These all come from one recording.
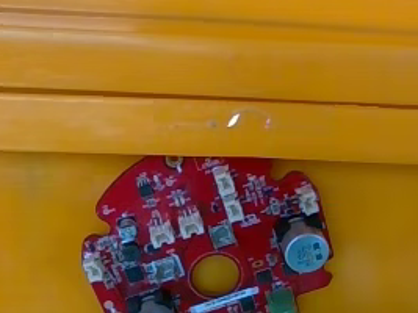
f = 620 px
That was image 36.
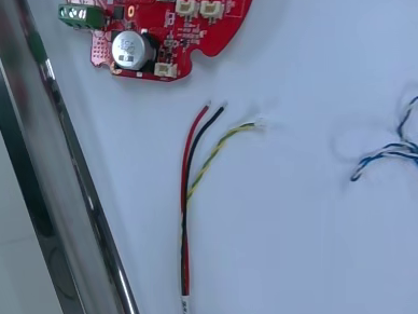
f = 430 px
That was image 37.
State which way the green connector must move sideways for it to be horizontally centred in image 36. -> left
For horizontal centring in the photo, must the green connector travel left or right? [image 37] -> right
